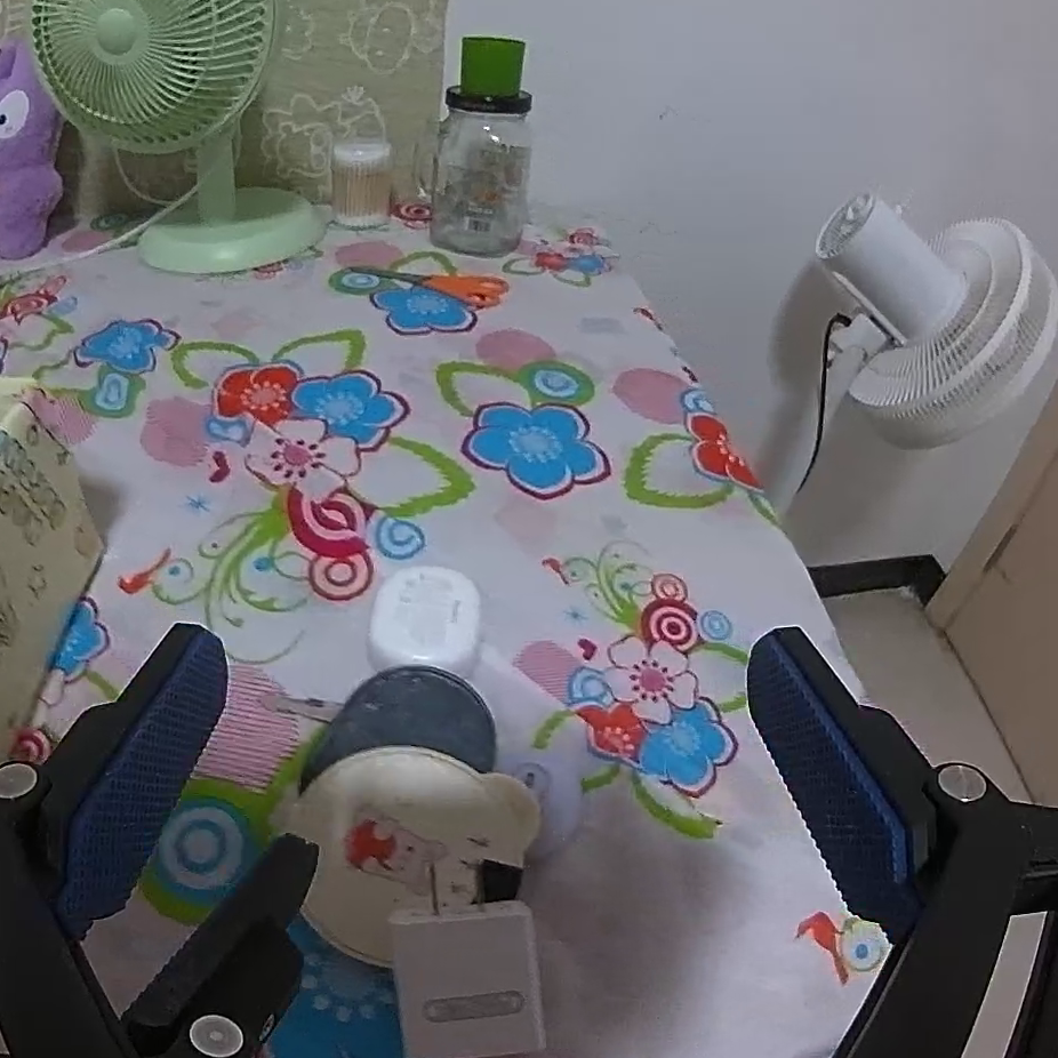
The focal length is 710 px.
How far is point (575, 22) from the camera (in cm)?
60.2
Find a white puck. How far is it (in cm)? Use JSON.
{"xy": [424, 617], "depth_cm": 26.6}
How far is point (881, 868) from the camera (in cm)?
6.1
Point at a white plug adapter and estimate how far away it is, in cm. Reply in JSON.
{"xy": [467, 972], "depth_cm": 15.2}
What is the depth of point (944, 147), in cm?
69.3
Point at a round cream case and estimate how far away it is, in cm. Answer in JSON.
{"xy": [411, 846], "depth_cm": 18.9}
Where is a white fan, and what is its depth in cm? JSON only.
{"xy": [936, 331], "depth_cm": 61.4}
